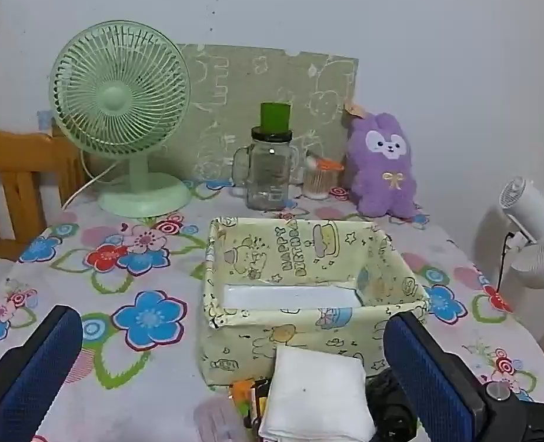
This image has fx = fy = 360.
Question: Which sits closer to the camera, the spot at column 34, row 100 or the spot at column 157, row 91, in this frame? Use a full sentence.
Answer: Between the spot at column 157, row 91 and the spot at column 34, row 100, the nearer to the camera turns out to be the spot at column 157, row 91.

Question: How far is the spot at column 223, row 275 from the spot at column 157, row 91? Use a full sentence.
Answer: The vector from the spot at column 223, row 275 to the spot at column 157, row 91 has a length of 26.8 cm.

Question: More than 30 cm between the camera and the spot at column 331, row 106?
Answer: Yep.

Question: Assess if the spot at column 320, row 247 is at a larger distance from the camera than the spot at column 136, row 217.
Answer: Nope.

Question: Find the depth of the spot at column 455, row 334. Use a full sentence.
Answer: In camera coordinates, the spot at column 455, row 334 has a depth of 38.7 cm.

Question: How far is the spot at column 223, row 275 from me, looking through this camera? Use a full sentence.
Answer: The estimated depth of the spot at column 223, row 275 from the camera is 40.7 cm.

